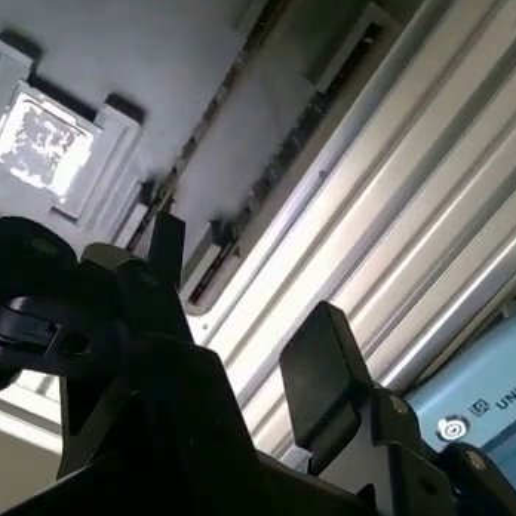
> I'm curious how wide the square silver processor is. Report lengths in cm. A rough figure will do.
Around 4 cm across.
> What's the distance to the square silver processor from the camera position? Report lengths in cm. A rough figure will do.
About 24 cm.
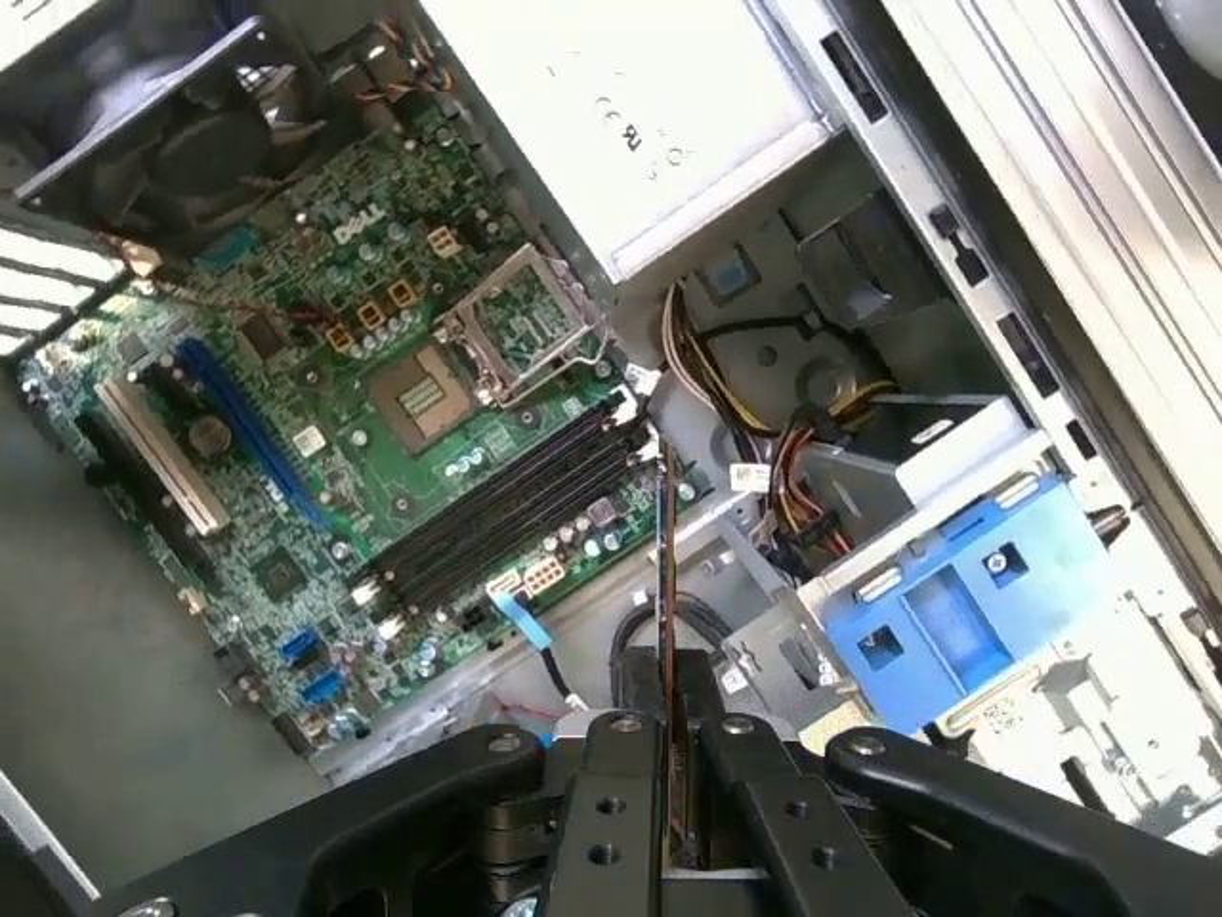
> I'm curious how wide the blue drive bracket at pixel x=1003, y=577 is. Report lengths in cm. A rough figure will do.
Around 4 cm across.
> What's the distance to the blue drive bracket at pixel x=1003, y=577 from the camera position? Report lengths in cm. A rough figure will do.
About 22 cm.
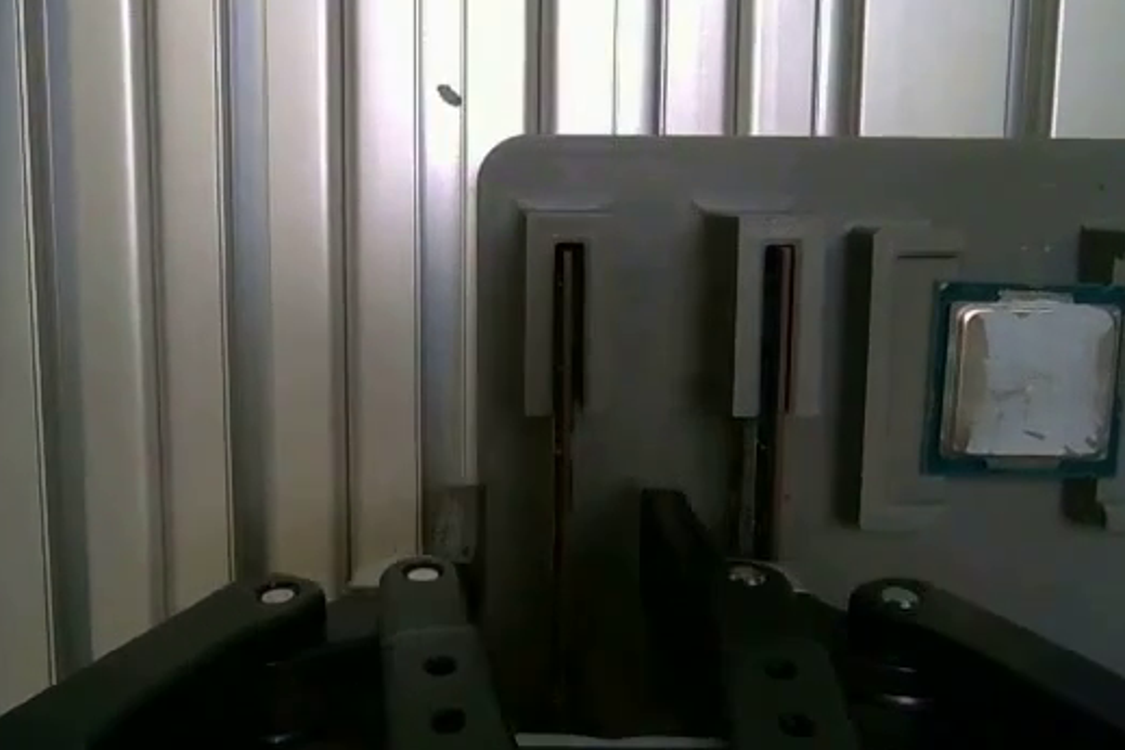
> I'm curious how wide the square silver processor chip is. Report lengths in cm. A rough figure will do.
Around 3 cm across.
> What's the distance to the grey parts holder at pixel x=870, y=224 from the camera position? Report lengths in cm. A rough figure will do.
About 16 cm.
